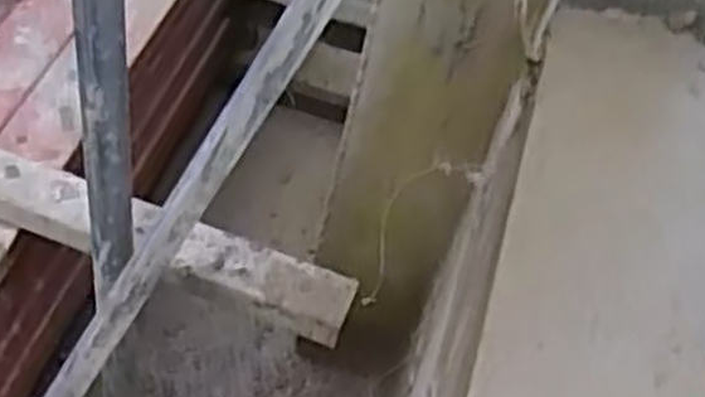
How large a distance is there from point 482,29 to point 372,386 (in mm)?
713

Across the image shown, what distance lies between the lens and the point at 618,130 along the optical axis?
77.6cm

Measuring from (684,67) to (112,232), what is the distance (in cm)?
61.1

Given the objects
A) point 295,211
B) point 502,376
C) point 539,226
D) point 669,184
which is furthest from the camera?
point 295,211

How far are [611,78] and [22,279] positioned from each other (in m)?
0.832

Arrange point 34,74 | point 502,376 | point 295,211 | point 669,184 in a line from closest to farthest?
1. point 502,376
2. point 669,184
3. point 34,74
4. point 295,211

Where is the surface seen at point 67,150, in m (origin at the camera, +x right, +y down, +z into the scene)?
(-0.389, -0.065, 1.349)

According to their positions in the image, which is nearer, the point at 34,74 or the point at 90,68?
the point at 90,68

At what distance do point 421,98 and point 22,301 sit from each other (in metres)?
0.603

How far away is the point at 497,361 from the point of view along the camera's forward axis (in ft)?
1.910

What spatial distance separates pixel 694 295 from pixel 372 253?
77.6cm

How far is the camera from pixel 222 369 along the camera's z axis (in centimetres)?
168.4

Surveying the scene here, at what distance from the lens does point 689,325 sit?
661 millimetres

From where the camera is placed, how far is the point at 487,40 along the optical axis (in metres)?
1.151

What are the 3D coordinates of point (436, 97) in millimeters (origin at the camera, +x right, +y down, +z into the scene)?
(104, -124, 1242)

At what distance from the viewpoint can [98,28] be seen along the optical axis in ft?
2.924

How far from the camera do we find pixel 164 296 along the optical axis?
68.85 inches

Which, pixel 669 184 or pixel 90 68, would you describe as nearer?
pixel 669 184

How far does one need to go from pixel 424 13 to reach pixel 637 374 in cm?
64.3

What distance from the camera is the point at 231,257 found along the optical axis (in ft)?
3.904

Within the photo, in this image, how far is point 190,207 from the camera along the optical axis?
967mm

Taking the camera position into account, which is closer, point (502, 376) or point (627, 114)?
point (502, 376)

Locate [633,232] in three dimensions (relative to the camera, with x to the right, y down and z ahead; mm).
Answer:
(194, 24, 686)
